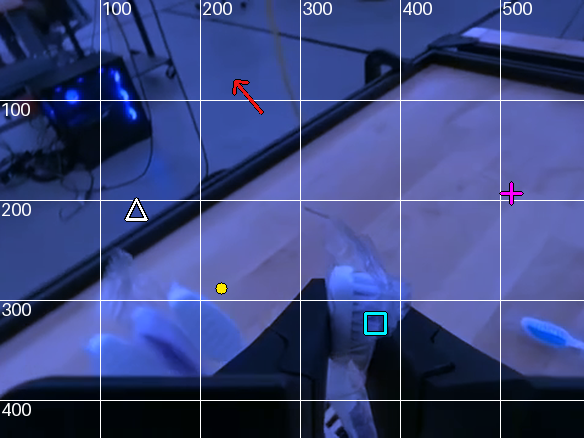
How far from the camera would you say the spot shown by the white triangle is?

about 197.6 cm

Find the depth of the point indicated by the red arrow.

about 299.0 cm

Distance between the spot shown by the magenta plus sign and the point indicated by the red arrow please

about 285.8 cm

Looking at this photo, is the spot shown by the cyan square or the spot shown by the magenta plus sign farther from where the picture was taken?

the spot shown by the magenta plus sign

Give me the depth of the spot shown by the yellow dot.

about 36.5 cm

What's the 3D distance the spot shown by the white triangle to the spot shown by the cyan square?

about 205.4 cm

